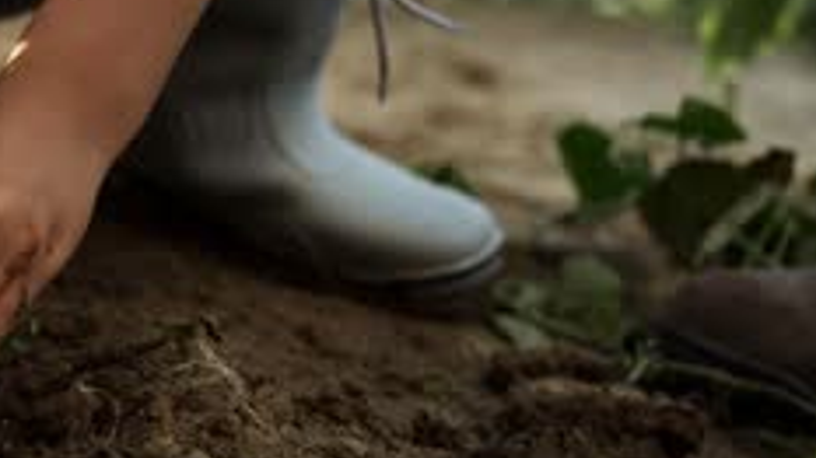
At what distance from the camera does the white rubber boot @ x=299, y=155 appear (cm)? 151.0 cm
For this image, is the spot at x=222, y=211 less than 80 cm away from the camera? No
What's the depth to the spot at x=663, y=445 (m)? 1.294 m
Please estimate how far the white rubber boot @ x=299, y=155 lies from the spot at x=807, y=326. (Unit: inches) 9.6 in
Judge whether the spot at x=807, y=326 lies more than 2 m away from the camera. No
